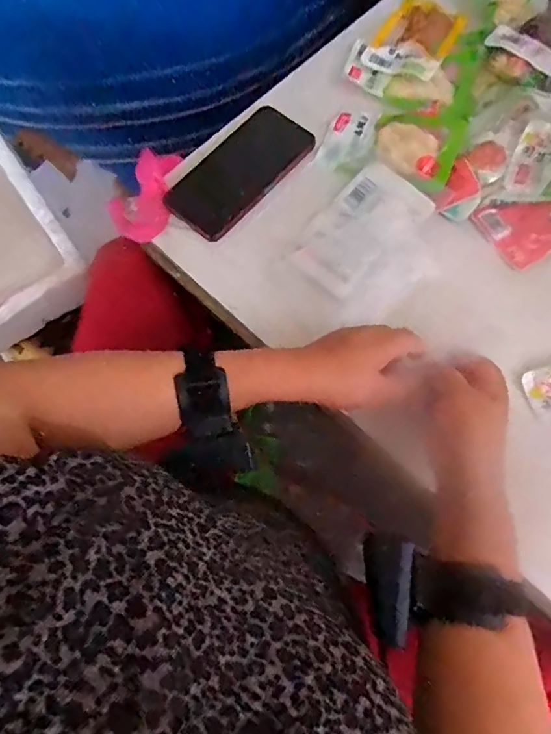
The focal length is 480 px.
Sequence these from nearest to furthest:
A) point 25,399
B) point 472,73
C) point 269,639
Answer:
point 269,639, point 25,399, point 472,73

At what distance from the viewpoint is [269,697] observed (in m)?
0.18

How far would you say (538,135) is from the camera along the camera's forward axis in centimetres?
47.7

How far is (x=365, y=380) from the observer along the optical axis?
362mm

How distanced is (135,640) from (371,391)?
240mm

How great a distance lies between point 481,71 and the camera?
537 millimetres

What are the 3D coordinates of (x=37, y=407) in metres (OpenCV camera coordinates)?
(-0.143, 0.024, 0.287)

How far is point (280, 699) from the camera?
0.595 feet

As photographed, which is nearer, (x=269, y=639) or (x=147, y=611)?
(x=147, y=611)

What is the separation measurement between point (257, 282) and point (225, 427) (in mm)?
164

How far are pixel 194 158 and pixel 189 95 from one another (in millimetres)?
392

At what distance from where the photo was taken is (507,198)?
47.5 centimetres

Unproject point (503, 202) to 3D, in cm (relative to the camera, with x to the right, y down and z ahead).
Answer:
(22.6, -16.3, 47.5)

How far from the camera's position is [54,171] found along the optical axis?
704 millimetres

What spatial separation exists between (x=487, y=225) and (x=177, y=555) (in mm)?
428

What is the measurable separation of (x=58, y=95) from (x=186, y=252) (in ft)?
1.70

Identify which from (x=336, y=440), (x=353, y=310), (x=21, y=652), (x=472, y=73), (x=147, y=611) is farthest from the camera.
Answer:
(x=472, y=73)

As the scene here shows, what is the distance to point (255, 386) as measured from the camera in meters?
0.35

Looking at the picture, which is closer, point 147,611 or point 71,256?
point 147,611

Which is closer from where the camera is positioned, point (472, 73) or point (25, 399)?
point (25, 399)

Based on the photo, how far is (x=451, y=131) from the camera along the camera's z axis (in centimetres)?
48.2

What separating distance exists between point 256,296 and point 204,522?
25.5 cm

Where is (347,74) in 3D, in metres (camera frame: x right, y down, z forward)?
(0.081, -0.329, 0.536)
